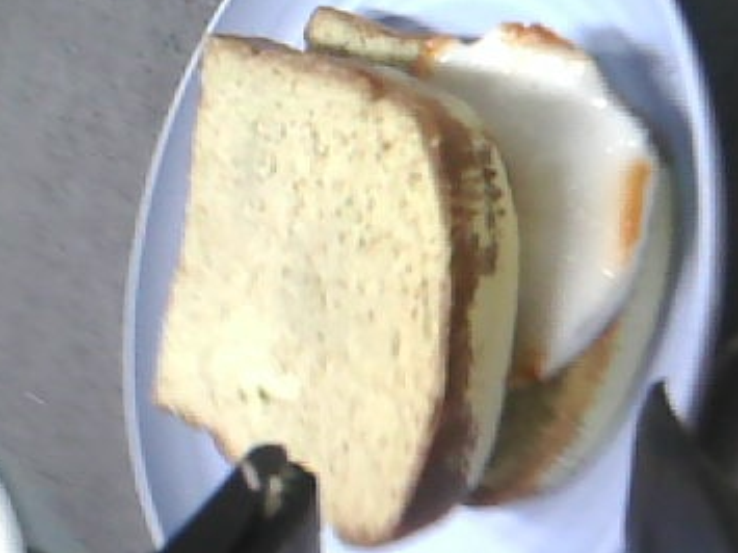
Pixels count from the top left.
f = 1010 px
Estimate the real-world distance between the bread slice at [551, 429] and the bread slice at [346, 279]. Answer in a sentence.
The direct distance between the bread slice at [551, 429] and the bread slice at [346, 279] works out to 5.3 cm.
